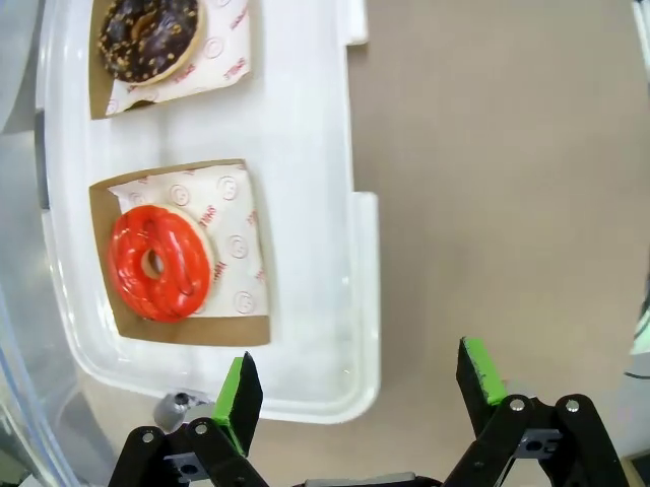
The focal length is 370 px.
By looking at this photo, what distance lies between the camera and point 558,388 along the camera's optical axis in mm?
267

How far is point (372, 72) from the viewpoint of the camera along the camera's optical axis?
0.235 metres

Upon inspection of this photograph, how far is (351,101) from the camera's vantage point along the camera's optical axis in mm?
243

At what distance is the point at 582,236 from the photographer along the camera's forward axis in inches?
9.34

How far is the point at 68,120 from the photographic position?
270 millimetres

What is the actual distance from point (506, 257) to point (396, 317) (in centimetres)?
9.5

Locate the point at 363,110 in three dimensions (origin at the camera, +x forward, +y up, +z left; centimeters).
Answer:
(24.3, 9.6, -2.7)

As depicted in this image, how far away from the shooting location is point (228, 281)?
278 mm

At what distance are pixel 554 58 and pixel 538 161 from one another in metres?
0.083

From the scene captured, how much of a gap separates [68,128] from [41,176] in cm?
5.3

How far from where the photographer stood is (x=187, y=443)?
9.9 centimetres

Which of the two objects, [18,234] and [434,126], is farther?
[18,234]

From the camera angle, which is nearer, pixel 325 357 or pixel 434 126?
pixel 434 126

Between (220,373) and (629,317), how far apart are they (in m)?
0.365

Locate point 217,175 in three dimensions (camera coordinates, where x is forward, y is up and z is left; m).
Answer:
(0.255, 0.053, 0.077)

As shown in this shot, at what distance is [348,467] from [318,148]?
29.0cm

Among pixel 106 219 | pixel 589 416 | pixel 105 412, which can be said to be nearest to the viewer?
pixel 589 416

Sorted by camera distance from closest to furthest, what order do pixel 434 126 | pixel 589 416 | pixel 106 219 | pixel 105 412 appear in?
1. pixel 589 416
2. pixel 434 126
3. pixel 106 219
4. pixel 105 412

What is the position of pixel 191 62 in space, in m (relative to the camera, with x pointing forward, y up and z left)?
(0.239, 0.140, 0.099)

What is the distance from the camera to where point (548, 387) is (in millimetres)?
268

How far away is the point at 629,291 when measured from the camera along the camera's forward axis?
0.781 ft

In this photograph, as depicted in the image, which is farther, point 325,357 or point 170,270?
point 325,357

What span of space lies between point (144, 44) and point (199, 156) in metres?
0.098
